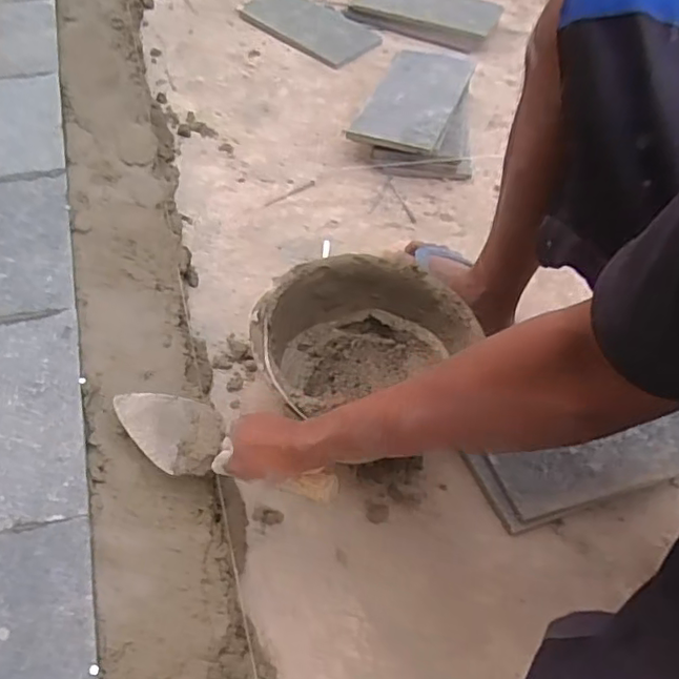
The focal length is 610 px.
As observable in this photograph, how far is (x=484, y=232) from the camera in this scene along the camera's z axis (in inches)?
42.05

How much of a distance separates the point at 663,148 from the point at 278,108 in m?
0.900

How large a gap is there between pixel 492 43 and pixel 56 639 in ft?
4.737

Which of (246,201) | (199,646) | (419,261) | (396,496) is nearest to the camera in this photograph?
(199,646)

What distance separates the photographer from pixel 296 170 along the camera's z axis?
3.737ft

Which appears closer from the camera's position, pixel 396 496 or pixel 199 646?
pixel 199 646

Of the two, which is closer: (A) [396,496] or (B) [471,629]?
(B) [471,629]

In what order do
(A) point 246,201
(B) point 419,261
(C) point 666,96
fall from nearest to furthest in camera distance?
(C) point 666,96 → (B) point 419,261 → (A) point 246,201

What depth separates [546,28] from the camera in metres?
0.560

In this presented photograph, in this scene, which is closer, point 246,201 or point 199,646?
point 199,646

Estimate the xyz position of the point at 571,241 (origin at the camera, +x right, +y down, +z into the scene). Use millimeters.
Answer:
(208, -88, 617)

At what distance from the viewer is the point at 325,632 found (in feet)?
2.140

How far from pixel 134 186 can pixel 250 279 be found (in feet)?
0.828

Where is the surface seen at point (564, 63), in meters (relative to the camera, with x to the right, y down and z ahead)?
(0.179, -0.224, 0.559)

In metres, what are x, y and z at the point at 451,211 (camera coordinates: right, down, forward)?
(0.182, -0.214, 1.109)

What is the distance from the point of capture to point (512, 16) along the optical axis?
156.4 cm

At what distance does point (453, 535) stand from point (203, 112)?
0.917m

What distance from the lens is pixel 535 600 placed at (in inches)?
27.84

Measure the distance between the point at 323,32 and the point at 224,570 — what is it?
1.230 metres

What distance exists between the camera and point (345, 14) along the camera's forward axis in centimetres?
150.4

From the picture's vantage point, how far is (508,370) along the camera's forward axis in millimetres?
433

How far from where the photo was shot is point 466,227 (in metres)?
1.085

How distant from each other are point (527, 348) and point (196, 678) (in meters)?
0.428
